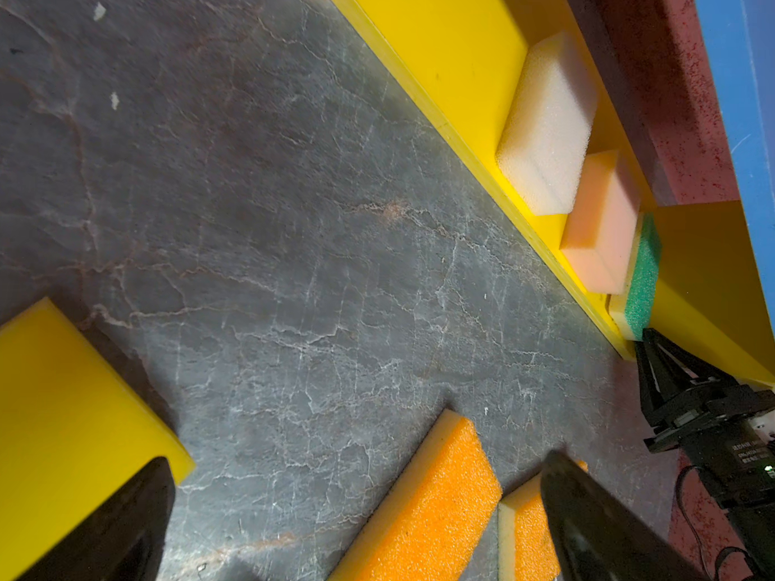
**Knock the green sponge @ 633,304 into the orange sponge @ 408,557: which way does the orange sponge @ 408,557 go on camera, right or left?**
left

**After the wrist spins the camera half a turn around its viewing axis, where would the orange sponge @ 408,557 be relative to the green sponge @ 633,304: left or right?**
right

